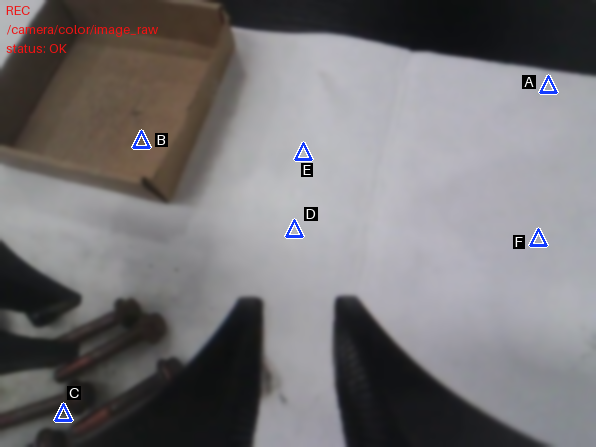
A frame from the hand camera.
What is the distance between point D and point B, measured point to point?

~145 mm

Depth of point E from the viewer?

~339 mm

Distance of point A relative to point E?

~183 mm

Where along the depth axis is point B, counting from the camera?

~359 mm

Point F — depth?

~294 mm

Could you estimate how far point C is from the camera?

~287 mm

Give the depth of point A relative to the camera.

~332 mm

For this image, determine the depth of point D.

~316 mm

